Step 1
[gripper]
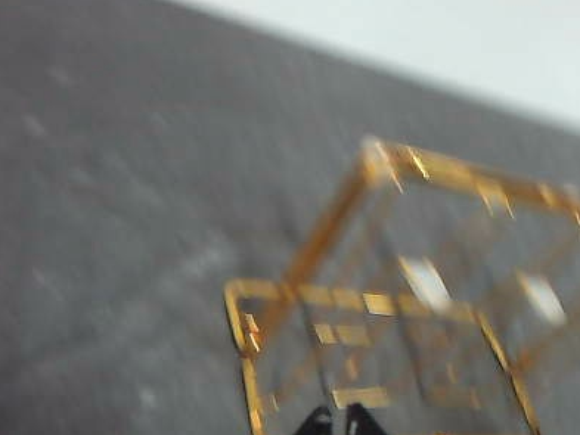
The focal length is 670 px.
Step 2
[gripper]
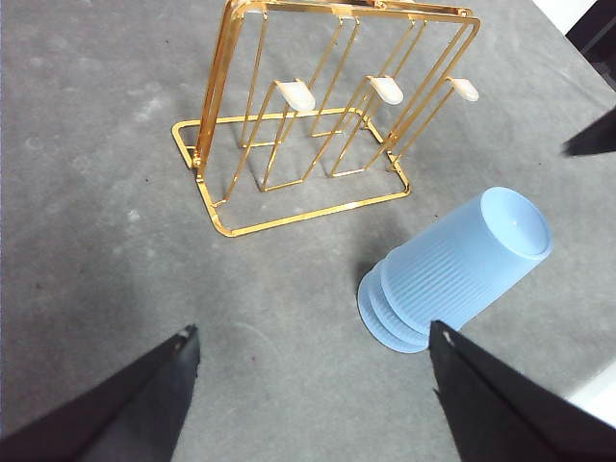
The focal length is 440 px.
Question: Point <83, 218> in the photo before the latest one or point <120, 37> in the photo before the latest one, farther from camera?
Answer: point <120, 37> in the photo before the latest one

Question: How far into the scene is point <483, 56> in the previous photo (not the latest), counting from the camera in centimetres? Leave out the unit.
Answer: 84.8

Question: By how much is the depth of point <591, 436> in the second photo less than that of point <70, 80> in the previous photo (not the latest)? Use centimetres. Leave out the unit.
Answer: 48.0

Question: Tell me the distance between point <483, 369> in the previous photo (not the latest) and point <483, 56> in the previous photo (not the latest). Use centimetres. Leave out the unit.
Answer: 47.3

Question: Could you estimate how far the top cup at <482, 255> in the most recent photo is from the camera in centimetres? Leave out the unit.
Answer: 28.5

